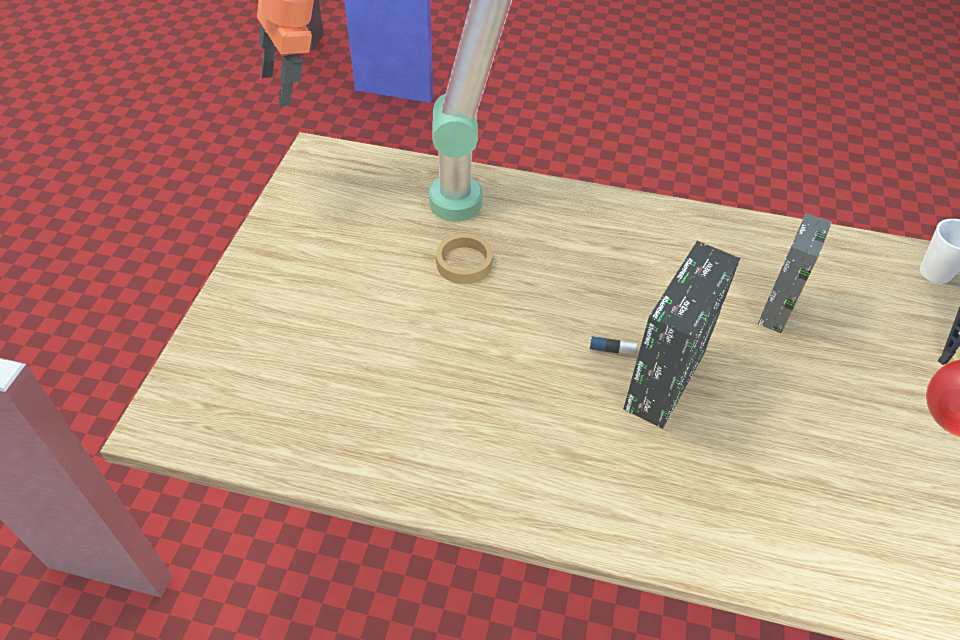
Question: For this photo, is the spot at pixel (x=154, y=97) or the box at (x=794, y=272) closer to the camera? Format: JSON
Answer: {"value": "box at (x=794, y=272)"}

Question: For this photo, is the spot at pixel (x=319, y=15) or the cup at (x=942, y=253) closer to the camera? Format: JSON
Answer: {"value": "cup at (x=942, y=253)"}

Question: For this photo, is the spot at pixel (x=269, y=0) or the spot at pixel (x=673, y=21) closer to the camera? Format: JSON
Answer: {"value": "spot at pixel (x=269, y=0)"}

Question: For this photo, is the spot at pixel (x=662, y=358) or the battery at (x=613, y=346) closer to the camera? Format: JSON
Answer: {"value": "spot at pixel (x=662, y=358)"}

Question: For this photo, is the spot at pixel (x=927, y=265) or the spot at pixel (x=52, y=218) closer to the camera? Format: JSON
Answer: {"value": "spot at pixel (x=927, y=265)"}

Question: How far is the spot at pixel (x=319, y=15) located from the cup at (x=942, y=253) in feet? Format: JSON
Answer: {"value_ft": 9.2}

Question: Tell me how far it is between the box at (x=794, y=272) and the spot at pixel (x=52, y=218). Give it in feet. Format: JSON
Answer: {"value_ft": 8.1}

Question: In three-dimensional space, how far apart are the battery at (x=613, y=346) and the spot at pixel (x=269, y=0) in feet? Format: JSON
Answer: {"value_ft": 2.3}

